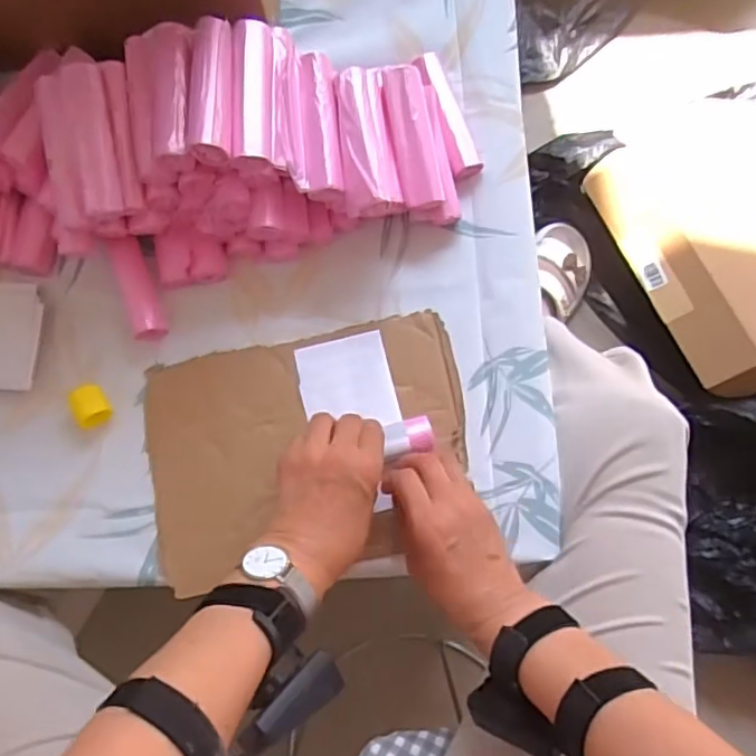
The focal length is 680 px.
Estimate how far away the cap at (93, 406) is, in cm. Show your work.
Edge pixels: (79, 385), (99, 425)
True size ≈ 3.9 cm
Apparent size = sqrt((99 - 79)^2 + (425 - 385)^2) = 45 px
Depth = focal length * true size / apparent size = 680 * 3.9 / 45 = 58.9 cm
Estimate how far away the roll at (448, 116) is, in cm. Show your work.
Edge pixels: (421, 56), (471, 176)
True size ≈ 12.0 cm
Apparent size = sqrt((471 - 421)^2 + (176 - 56)^2) = 130 px
Depth = focal length * true size / apparent size = 680 * 12.0 / 130 = 62.8 cm
